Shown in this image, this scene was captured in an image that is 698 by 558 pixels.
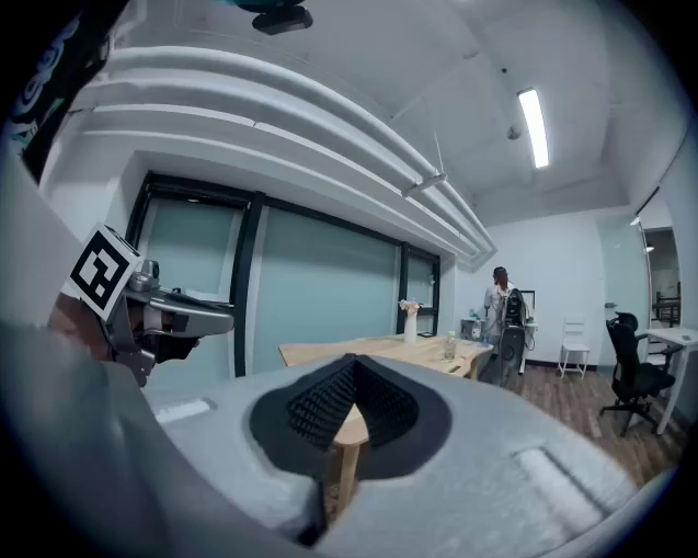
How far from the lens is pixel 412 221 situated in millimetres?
1711

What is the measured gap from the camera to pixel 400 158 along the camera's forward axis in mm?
934

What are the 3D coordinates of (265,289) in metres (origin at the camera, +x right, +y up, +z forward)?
(-0.657, -0.088, 1.232)

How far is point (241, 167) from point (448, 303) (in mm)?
2837

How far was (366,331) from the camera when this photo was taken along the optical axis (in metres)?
1.748

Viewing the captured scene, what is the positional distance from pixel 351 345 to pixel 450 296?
1929mm

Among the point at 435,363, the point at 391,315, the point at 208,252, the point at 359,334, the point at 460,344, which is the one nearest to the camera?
the point at 435,363

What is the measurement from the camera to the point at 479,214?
8.992 feet

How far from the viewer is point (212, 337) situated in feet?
3.244

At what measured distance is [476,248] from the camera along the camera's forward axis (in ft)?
8.392

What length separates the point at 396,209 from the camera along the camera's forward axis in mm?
1565

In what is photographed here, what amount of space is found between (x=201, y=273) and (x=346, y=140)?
1.337 metres

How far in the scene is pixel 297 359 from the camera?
2.569 feet

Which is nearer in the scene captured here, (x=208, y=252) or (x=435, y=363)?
(x=435, y=363)

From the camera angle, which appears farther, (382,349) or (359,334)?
(359,334)

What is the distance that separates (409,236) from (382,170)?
0.904m

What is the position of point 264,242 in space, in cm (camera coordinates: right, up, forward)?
(-67.4, 28.7, 122.8)

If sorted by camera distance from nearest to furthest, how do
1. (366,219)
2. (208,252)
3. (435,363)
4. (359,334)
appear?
(435,363), (208,252), (366,219), (359,334)

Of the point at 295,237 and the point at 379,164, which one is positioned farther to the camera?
the point at 295,237

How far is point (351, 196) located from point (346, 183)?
12.6cm

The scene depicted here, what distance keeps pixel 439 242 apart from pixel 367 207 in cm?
128.9

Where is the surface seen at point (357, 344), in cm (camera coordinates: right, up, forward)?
(6.1, -46.4, 112.3)

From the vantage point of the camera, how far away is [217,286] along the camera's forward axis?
1.039 m
